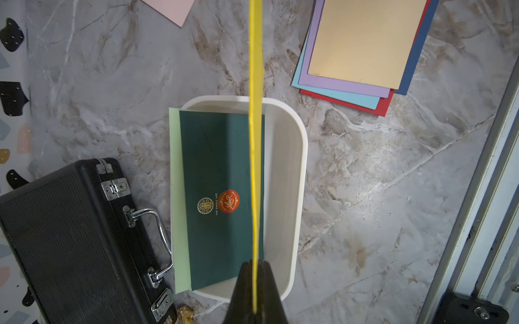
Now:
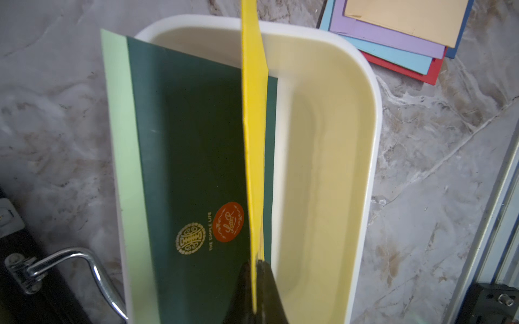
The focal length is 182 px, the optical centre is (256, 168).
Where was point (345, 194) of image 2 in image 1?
[296, 191]
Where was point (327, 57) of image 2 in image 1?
[277, 109]
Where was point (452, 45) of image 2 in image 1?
[397, 88]
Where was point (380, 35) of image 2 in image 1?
[336, 84]
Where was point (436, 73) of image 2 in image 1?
[386, 108]
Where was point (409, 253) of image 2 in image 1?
[375, 250]
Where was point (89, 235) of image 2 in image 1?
[157, 203]
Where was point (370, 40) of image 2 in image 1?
[328, 87]
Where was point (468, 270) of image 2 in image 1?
[442, 278]
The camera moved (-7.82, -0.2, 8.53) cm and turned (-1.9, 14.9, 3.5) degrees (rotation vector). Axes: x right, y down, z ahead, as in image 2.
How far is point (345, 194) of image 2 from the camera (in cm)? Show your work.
Same point in image 1: (296, 191)
Lens distortion: small
Corrected for the turn = (296, 191) rotated by (1.9, -14.9, -3.5) degrees = (249, 183)
Parallax in x = 249 - 345 = -96 px
Pixels from centre = 249 - 256 = -7 px
Depth = (focal length * move right - pixels from centre * move ahead) / parallax = (182 * (-7.82) - (-7) * 8.53) / (-96) = (-1423.24 - (-59.71)) / (-96) = -1363.53 / (-96) = 14.2 cm
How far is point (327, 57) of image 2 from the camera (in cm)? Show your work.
Same point in image 1: (277, 109)
Lens distortion: small, but non-square pixels can throw off triangulation
Depth ~ 11.6 cm
